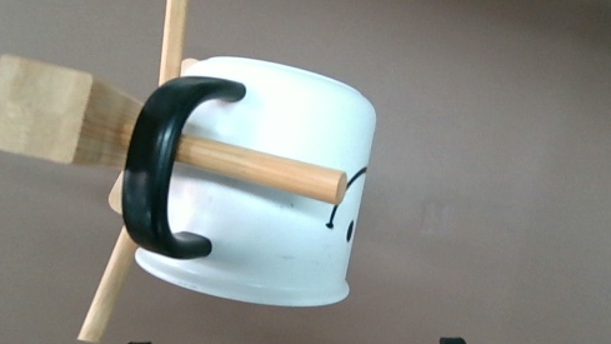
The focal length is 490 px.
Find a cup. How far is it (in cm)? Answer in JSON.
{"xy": [280, 250], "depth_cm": 17.8}
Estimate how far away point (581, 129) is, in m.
0.49
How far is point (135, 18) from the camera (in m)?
0.46
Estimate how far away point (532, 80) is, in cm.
48.7
